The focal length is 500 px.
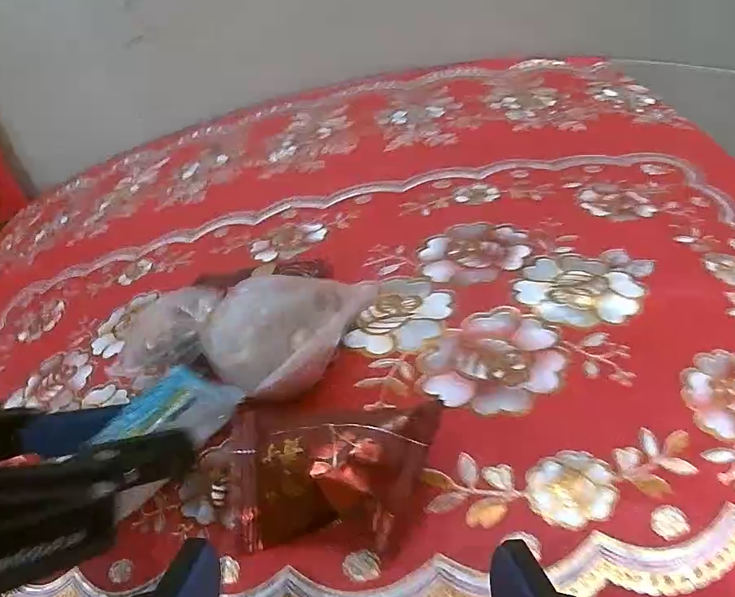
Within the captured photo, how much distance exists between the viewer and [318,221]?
1.049ft

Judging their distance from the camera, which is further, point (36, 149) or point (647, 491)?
point (36, 149)

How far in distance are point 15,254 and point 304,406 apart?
0.488m

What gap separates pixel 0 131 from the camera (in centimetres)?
59.7

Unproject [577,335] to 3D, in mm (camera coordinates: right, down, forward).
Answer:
(89, 13, 199)

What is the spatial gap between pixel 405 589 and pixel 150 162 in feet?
1.836

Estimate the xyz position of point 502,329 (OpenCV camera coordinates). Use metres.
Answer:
(0.058, 0.012, 0.211)

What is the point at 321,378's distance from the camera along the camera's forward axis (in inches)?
8.33

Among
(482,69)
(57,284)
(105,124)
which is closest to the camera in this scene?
(57,284)

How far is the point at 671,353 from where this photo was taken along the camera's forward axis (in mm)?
181

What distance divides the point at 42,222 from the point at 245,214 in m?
0.361

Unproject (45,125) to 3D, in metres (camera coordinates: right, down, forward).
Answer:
(-0.466, -0.290, 0.606)

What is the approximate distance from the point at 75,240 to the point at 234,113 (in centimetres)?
27.5

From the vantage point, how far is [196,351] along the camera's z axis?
200 mm

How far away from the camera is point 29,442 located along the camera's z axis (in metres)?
0.162

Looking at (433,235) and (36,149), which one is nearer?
(433,235)

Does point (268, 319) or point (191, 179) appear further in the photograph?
point (191, 179)

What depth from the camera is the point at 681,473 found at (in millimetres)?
141

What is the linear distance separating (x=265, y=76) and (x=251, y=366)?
1.711 feet

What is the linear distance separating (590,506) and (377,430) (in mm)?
75

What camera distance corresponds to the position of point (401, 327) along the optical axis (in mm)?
225

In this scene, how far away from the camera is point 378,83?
55.9 centimetres

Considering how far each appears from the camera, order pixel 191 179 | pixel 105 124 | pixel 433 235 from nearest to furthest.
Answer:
pixel 433 235
pixel 191 179
pixel 105 124
